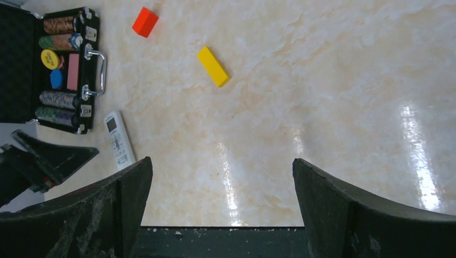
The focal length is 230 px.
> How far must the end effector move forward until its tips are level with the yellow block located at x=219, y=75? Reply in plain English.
The approach depth from the fingertips to the yellow block located at x=219, y=75 is about 0.246 meters.
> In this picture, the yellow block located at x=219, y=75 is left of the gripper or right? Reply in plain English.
Measured against the claw, the yellow block located at x=219, y=75 lies left.
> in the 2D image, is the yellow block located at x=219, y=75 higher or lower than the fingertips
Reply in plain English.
In the 2D image, the yellow block located at x=219, y=75 appears higher than the fingertips.
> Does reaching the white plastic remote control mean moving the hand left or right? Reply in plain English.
From the hand's current position, the white plastic remote control is to the left.
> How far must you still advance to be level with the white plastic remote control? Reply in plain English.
The gripper's remaining advance to be level with the white plastic remote control is 0.218 meters.
